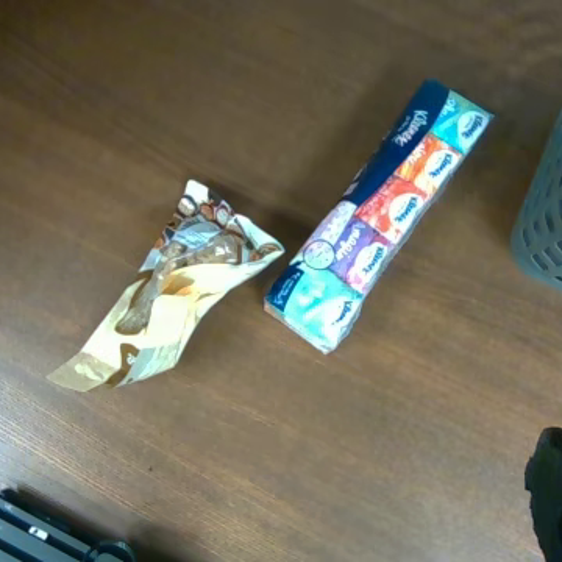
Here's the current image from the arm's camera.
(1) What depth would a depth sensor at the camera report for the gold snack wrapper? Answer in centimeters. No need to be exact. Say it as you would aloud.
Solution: forty-three centimetres
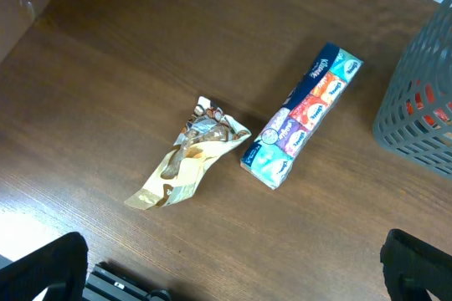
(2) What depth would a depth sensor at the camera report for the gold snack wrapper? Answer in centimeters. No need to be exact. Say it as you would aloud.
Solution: forty-three centimetres
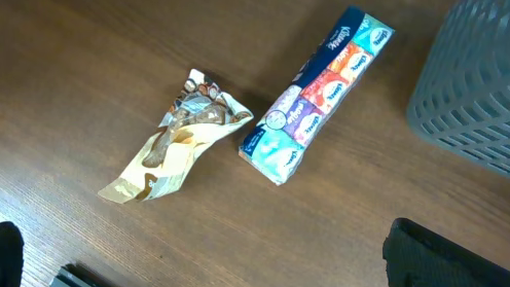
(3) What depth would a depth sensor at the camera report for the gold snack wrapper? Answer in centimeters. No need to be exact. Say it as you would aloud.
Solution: forty-four centimetres
